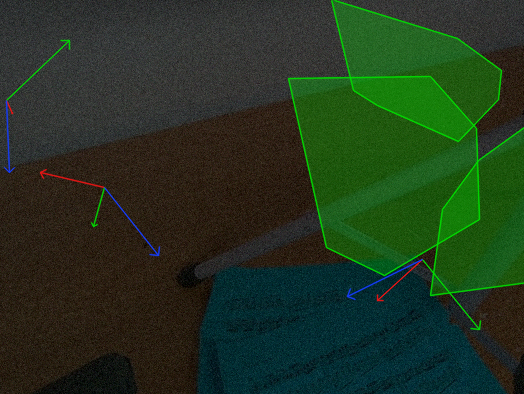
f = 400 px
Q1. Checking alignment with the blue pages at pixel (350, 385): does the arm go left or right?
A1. Right.

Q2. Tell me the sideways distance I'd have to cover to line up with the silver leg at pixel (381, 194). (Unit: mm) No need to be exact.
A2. Right by 35 mm.

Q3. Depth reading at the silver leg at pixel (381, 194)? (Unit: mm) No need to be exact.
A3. 237 mm.

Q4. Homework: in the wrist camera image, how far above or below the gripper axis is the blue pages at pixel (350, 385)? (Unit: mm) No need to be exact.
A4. Down by 176 mm.

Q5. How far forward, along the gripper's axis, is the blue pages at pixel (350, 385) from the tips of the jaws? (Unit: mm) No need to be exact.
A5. 171 mm.

